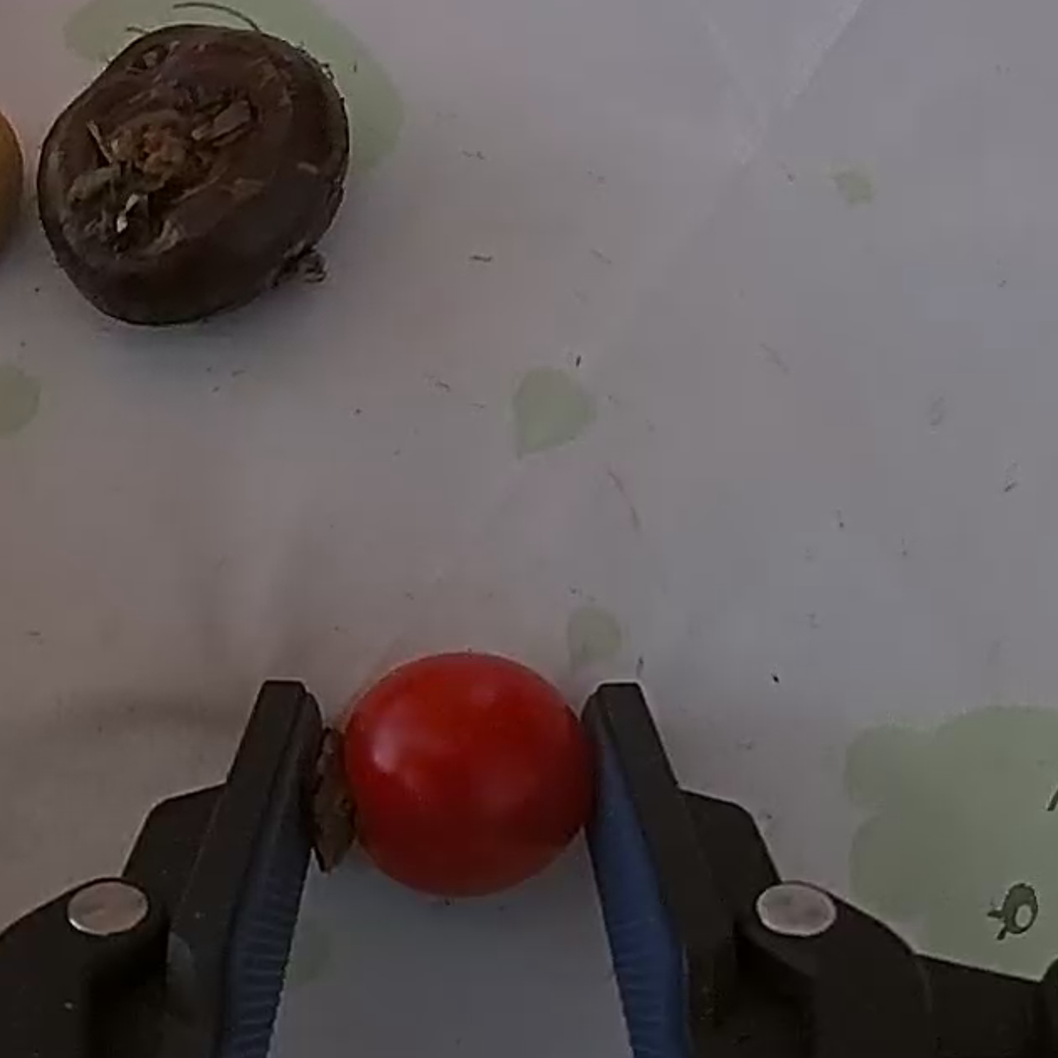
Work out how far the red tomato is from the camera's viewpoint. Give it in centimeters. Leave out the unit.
10.3

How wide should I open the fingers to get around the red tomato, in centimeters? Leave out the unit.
2.6

